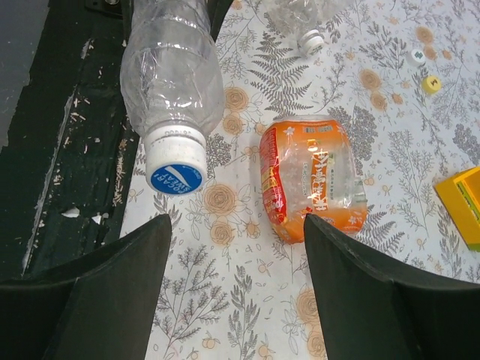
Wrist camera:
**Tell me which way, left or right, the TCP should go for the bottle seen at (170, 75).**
That's left.

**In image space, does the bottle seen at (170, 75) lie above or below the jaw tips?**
In the 2D image, the bottle seen at (170, 75) is above the jaw tips.

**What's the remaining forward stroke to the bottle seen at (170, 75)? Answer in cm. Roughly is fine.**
The bottle seen at (170, 75) is 6 cm ahead.

